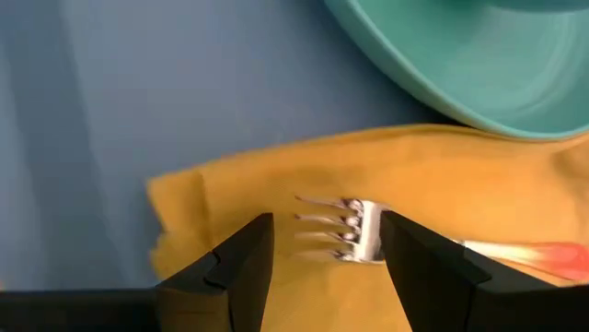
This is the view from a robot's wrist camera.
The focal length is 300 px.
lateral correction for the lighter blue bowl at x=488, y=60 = right
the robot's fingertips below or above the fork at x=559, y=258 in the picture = above
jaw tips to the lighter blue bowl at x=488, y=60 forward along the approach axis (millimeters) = 73
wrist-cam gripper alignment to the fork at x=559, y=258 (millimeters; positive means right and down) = +131, +44
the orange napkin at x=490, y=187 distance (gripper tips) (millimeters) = 94
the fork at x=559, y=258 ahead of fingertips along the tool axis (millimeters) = 37
